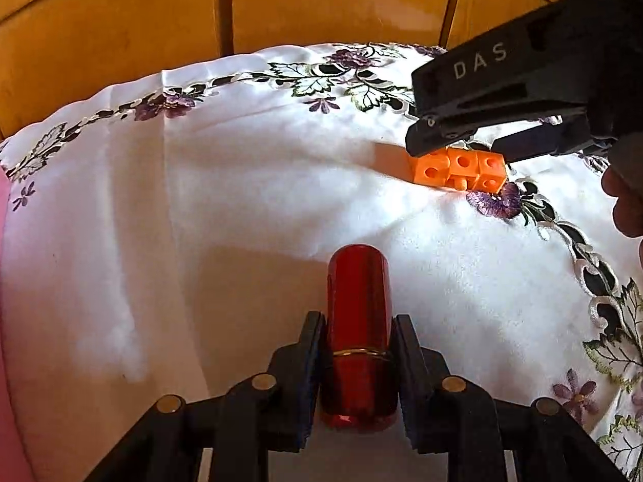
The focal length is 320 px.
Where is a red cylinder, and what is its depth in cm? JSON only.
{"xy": [359, 393], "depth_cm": 8.7}
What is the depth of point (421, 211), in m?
0.176
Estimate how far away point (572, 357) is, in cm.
12.1
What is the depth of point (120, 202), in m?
0.148
